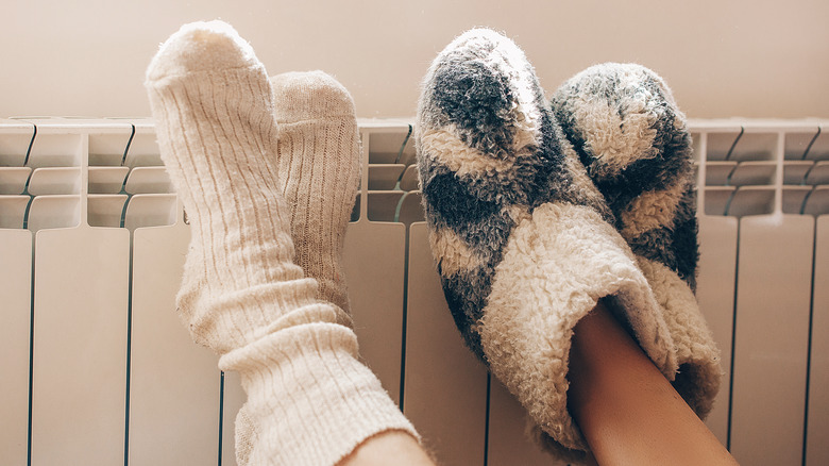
Out of the surface at (644, 44) and the surface at (671, 304), the one further from the camera is the surface at (644, 44).
Out of the surface at (744, 290) and the fuzzy slipper @ (521, 231), the one further from the camera is the surface at (744, 290).
The distance between the lens and the white knitted sock @ (318, 171) is twenty-two inches.
From where the picture was taken, the surface at (400, 175) is about twenty-three inches away.
In the real scene, the fuzzy slipper @ (521, 231) and the surface at (644, 44) are separated by ten inches, point to point.
The white knitted sock @ (318, 171) and the surface at (671, 304) are eleven inches apart.
